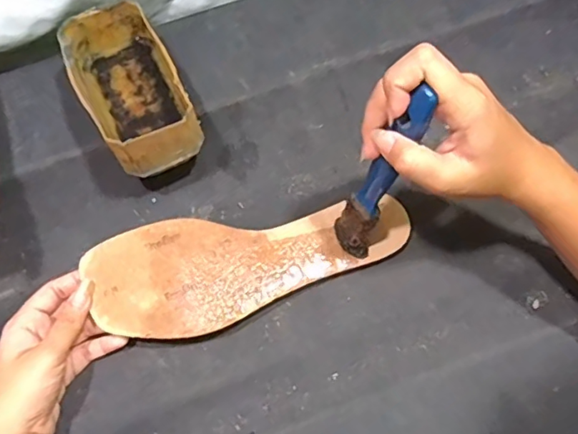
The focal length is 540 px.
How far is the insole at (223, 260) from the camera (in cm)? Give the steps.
Edges: (78, 273), (408, 237)
Actual size ≈ 24.6 cm
Apparent size = √((408 − 78)² + (273 − 237)²) = 332 px
Distance = focal length × actual size ÷ apparent size = 540 × 24.6 ÷ 332 = 40.0 cm
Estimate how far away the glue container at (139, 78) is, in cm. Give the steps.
Edges: (89, 8), (170, 168)
Actual size ≈ 14.3 cm
Apparent size = √((170 − 89)² + (168 − 8)²) = 179 px
Distance = focal length × actual size ÷ apparent size = 540 × 14.3 ÷ 179 = 43.1 cm
